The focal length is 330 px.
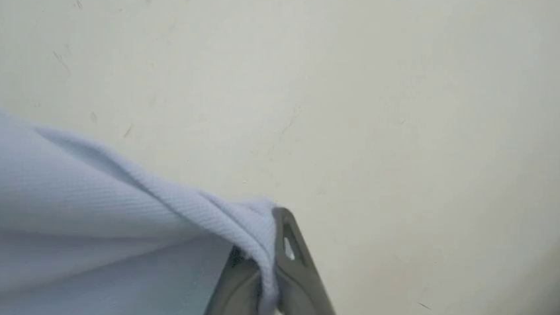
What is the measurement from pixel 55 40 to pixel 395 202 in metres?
0.62

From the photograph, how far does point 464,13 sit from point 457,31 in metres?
0.02

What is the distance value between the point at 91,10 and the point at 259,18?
0.29 metres

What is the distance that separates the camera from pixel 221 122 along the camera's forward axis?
1.876 ft

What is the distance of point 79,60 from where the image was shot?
570 millimetres

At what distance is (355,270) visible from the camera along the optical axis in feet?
1.75

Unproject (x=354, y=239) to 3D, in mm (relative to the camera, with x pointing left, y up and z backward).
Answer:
(-123, -136, -524)

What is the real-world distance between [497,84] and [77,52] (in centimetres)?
66.1

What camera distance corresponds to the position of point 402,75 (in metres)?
0.50

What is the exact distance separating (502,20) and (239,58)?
381 millimetres

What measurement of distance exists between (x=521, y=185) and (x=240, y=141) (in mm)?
438

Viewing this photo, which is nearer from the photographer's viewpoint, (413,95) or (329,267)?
(413,95)

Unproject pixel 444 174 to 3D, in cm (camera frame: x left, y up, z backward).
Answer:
(-24.2, -2.5, -48.0)

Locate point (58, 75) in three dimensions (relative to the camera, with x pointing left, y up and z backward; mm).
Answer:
(385, 142, -574)

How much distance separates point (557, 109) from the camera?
45.9cm

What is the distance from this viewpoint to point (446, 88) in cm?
47.5

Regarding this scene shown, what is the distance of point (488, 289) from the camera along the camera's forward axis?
481mm

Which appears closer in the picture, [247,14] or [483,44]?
[483,44]

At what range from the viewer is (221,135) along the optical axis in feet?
1.88

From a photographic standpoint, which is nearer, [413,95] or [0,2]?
[413,95]

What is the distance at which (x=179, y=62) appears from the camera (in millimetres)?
571
